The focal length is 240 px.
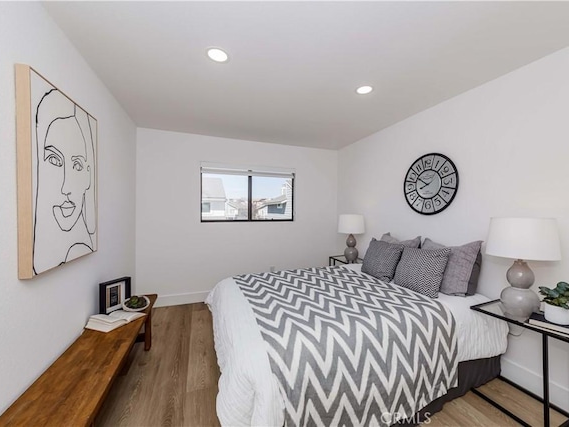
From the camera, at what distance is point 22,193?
1.11 meters

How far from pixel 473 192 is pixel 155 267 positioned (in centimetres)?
371

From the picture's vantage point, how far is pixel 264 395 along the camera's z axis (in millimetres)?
1109

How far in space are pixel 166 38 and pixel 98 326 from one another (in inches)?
79.5

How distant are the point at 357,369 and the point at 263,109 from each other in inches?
93.7

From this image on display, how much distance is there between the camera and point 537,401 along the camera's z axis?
1.67 meters

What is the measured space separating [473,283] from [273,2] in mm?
2403

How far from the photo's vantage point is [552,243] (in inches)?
56.5

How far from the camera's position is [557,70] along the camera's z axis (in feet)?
5.31

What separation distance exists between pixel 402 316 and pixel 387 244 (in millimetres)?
1082

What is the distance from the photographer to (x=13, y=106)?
1.08 m

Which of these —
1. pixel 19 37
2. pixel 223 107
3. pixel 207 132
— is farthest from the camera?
pixel 207 132

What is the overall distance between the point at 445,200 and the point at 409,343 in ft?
4.92

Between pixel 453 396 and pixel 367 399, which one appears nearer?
pixel 367 399

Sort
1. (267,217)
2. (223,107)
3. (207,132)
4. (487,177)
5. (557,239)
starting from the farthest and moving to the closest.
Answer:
(267,217) → (207,132) → (223,107) → (487,177) → (557,239)

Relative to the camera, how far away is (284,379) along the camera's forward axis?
118cm

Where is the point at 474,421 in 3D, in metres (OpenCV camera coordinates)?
(1.20, 1.32, 1.51)

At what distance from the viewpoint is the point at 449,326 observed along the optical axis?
1623mm

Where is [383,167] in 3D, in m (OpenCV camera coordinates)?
(1.30, -0.60, 3.15)

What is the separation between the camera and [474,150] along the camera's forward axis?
2118 mm

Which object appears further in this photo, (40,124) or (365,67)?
(365,67)

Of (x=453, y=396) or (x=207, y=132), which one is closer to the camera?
(x=453, y=396)

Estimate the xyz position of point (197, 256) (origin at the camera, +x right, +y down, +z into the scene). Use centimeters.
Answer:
(-124, 61, 347)
